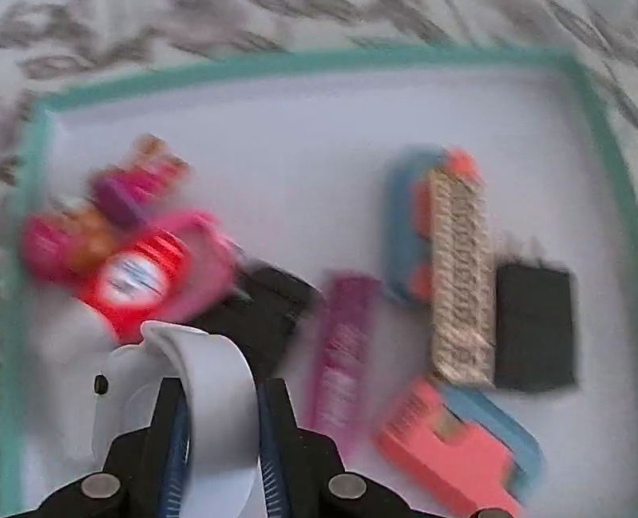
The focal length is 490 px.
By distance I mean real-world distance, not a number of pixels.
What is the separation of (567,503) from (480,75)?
214 millimetres

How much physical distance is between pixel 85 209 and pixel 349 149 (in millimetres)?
128

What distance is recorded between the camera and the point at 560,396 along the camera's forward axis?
0.20 m

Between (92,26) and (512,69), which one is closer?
(512,69)

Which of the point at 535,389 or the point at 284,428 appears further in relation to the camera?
the point at 535,389

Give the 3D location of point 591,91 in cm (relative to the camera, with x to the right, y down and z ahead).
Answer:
(14.9, -8.6, 22.3)

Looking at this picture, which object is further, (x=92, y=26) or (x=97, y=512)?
(x=92, y=26)

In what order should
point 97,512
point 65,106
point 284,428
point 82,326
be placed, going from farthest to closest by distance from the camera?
point 65,106, point 82,326, point 284,428, point 97,512

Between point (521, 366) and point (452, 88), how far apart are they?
15.1 centimetres

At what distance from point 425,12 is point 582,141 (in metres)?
0.12

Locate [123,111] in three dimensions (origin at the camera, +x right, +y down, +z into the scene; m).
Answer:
(-0.102, -0.080, 0.238)

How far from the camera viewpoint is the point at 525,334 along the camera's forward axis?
7.09 inches

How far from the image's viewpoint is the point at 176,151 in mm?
237

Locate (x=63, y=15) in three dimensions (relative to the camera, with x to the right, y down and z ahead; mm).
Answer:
(-168, -172, 275)

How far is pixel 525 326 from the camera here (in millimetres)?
181

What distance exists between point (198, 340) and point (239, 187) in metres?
0.12

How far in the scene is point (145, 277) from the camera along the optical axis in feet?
0.59

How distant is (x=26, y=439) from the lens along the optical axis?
0.18 m

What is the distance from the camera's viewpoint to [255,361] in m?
0.18

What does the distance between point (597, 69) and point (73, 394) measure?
34.5 centimetres

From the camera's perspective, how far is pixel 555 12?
281mm

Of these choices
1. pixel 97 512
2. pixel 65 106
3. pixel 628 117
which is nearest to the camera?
pixel 97 512

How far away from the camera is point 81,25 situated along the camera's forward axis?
272 mm
